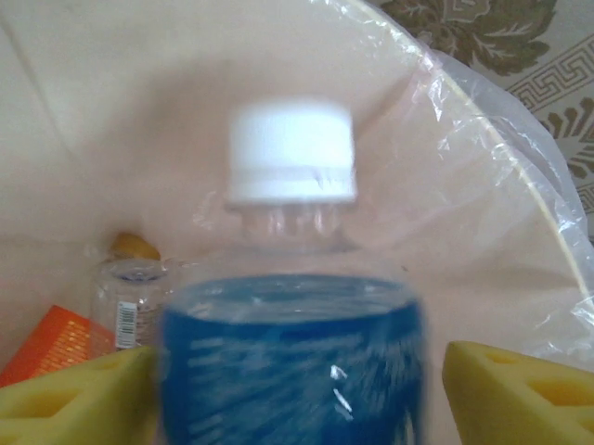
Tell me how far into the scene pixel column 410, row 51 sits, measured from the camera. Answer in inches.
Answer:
It's about 4.1 in away.
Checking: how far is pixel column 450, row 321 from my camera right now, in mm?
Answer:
Approximately 147 mm.
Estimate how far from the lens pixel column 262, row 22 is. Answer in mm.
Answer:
Roughly 106 mm from the viewpoint.
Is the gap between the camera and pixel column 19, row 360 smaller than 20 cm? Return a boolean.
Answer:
false
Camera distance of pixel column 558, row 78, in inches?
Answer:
Around 5.1 in.
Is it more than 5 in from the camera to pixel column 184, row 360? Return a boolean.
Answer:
false
